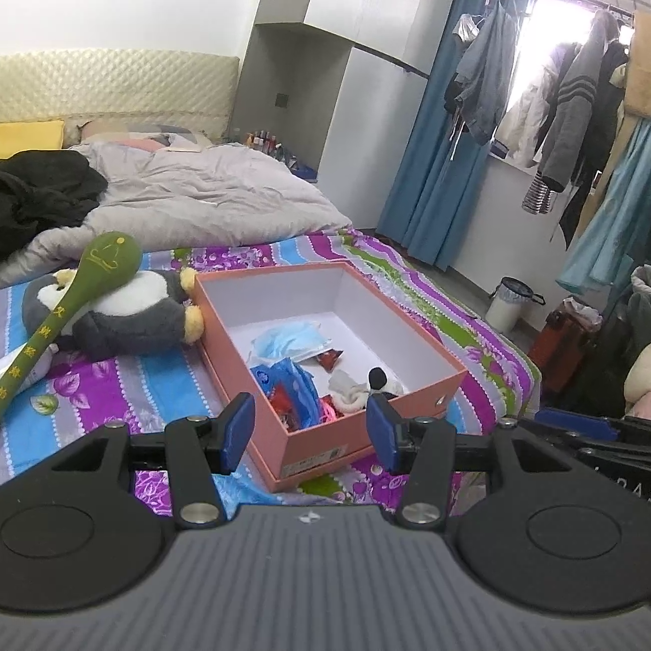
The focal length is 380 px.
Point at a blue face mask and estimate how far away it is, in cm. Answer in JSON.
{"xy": [292, 340], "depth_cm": 65.0}
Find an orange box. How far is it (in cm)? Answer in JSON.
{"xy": [412, 399], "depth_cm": 46.7}
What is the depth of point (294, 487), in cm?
43.8
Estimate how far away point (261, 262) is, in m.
0.88
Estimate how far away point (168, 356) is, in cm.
58.3
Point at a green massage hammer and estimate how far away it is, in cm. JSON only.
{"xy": [47, 340], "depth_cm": 43.2}
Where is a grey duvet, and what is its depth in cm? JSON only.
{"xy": [212, 194], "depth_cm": 104.9}
